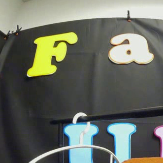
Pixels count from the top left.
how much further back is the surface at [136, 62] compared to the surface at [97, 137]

16.8 cm

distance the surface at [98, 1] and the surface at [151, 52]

86.7 cm

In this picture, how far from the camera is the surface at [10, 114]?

85.3 cm

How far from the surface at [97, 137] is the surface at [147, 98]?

32.1 cm

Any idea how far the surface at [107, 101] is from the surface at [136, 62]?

29.8 cm

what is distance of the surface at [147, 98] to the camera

71.3 cm

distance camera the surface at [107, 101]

75.8 cm

